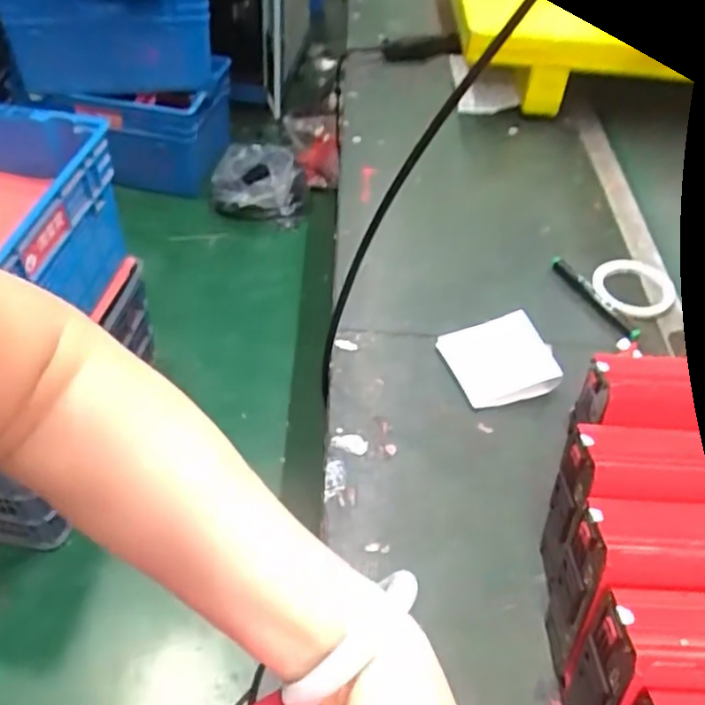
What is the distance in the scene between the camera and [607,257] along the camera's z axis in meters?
0.893

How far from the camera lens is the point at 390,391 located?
2.461 feet

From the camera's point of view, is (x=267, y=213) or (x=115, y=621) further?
(x=267, y=213)

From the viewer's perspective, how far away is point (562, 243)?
926 mm

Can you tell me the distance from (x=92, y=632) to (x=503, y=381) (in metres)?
0.972

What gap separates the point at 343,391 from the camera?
2.412 ft

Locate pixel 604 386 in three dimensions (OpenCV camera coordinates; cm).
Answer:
(21.0, 2.8, 58.7)

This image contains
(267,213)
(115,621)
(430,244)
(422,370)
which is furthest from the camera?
(267,213)

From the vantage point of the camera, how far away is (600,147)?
108.7 centimetres

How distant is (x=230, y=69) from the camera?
6.306 feet

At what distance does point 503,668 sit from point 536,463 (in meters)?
0.207

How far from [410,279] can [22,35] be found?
4.303ft

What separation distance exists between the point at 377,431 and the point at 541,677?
0.862 ft

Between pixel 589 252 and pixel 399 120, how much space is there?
1.248 feet

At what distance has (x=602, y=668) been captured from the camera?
1.529ft

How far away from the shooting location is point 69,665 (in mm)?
1281

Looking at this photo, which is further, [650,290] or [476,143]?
[476,143]

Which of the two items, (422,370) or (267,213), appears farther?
(267,213)

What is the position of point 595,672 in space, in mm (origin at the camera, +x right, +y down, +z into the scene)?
(165, 217, 478)

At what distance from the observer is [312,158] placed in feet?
6.603

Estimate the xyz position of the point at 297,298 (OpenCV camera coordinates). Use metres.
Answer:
(-0.146, -0.144, 1.863)

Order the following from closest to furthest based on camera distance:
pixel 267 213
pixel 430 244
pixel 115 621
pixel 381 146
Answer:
pixel 430 244
pixel 381 146
pixel 115 621
pixel 267 213

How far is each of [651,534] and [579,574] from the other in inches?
2.29
